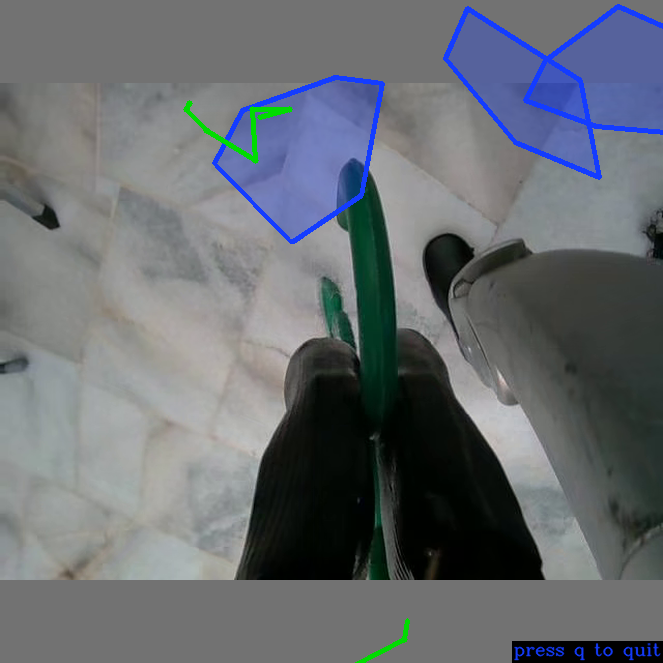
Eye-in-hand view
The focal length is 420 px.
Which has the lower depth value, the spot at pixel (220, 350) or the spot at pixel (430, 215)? The spot at pixel (430, 215)
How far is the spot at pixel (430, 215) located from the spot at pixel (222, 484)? 23.2 in
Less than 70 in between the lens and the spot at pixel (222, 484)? Yep
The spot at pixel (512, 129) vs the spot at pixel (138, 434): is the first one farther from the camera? Nope
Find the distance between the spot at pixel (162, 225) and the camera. 26.2 in
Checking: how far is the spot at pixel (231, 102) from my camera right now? 23.4 in
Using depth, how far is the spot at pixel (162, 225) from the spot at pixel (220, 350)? 8.7 in
